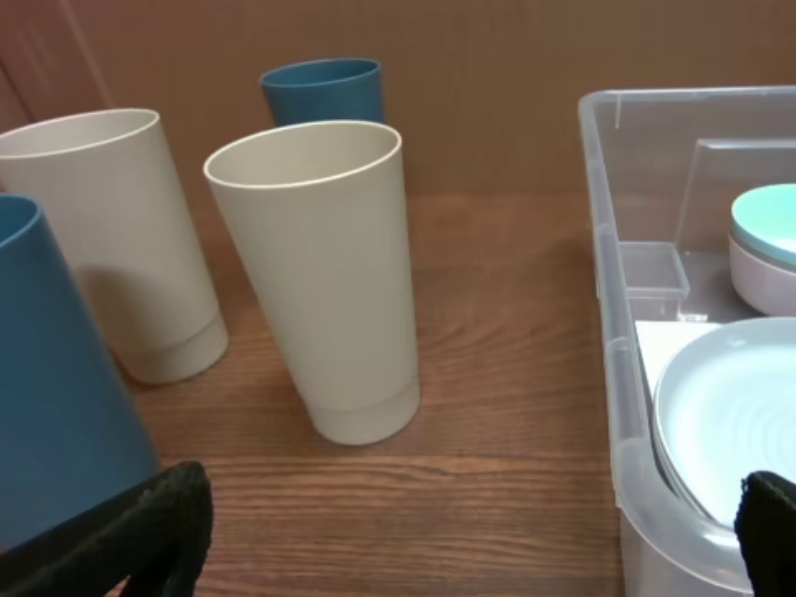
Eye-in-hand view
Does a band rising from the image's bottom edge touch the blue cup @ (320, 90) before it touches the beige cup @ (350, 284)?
no

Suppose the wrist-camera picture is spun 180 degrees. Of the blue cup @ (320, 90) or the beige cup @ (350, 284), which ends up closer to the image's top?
the beige cup

